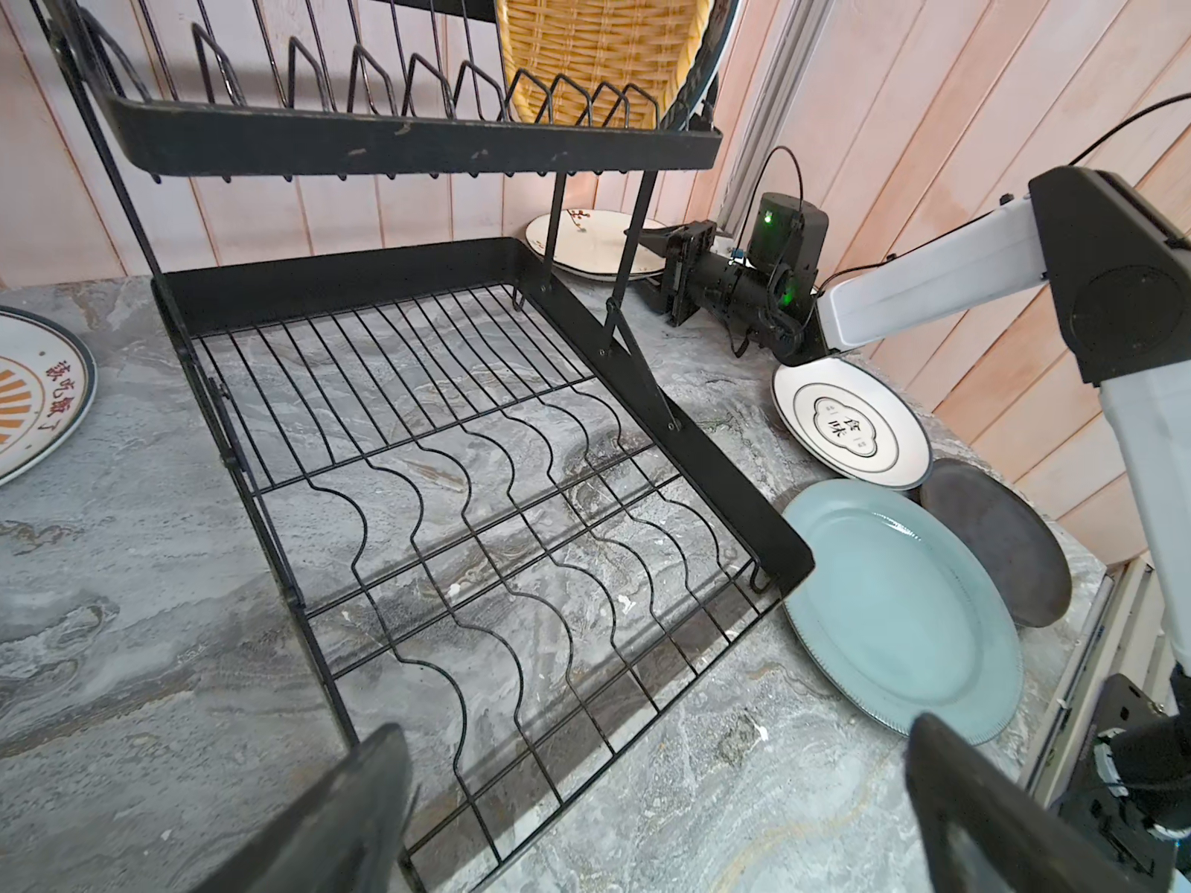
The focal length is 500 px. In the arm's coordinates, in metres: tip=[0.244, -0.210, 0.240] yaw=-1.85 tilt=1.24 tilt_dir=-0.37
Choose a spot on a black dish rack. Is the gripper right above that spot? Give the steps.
Black dish rack: pixel (460, 463)
Going straight down, the gripper lands: below the image
Error right in the image ≈ -0.094 m
Error up in the image ≈ 0.238 m
Image right, in the arm's axes = (cos(yaw), sin(yaw)) = (cos(-1.85), sin(-1.85)) = (-0.276, -0.961)
Image up, in the arm's axes = (-sin(yaw), cos(yaw)) = (0.961, -0.276)
Move = error right · image right + error up · image up = -0.094 · (-0.276, -0.961) + 0.238 · (0.961, -0.276) = (0.255, 0.025) m
New position = tip + move = (0.244, -0.210) + (0.255, 0.025) = (0.499, -0.185) m
Distance to move = √(0.255² + 0.025²) = 0.256 m
Lined up (within 0.02 m)? 0.256 ≥ 0.02, so no
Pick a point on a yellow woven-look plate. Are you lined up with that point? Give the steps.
Yellow woven-look plate: pixel (599, 47)
Going straight down, the gripper lands: below the image
Error right in the image ≈ -0.042 m
Error up in the image ≈ 0.341 m
Image right, in the arm's axes = (cos(yaw), sin(yaw)) = (cos(-1.85), sin(-1.85)) = (-0.276, -0.961)
Image up, in the arm's axes = (-sin(yaw), cos(yaw)) = (0.961, -0.276)
Move = error right · image right + error up · image up = -0.042 · (-0.276, -0.961) + 0.341 · (0.961, -0.276) = (0.339, -0.054) m
New position = tip + move = (0.244, -0.210) + (0.339, -0.054) = (0.583, -0.264) m
Distance to move = √(0.339² + (-0.054)²) = 0.343 m
Lined up (within 0.02 m)? 0.343 ≥ 0.02, so no
